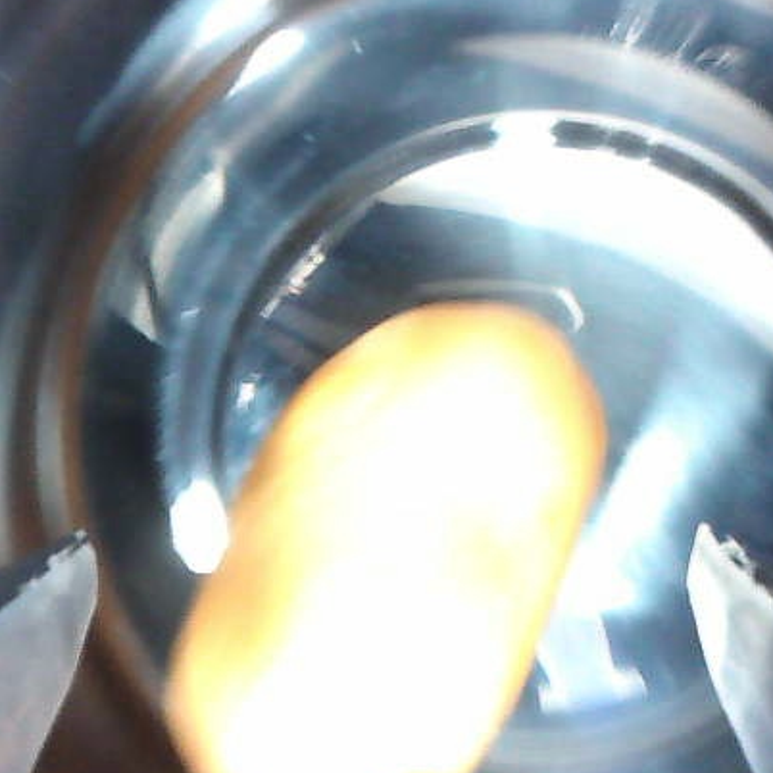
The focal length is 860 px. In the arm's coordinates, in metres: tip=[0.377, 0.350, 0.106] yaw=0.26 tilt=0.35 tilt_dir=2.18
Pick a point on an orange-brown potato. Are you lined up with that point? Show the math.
Orange-brown potato: at (397, 548)
Spot straight below the gripper: (410, 558)
Gap right in the image ≈ -0.001 m
Gap up in the image ≈ 0.005 m
Image right, in the arm's axes = (cos(yaw), sin(yaw)) = (cos(0.26), sin(0.26)) = (0.966, 0.257)
Image up, in the arm's axes = (-sin(yaw), cos(yaw)) = (-0.257, 0.966)
Move = gap right * image right + gap up * image up = -0.001 * (0.966, 0.257) + 0.005 * (-0.257, 0.966) = (-0.002, 0.005) m
Goal = tip + move = (0.377, 0.350) + (-0.002, 0.005) = (0.375, 0.355) m
Distance to move = sqrt((-0.002)^2 + 0.005^2) = 0.005 m
Lined up (within 0.02 m)? 0.005 < 0.02, so yes
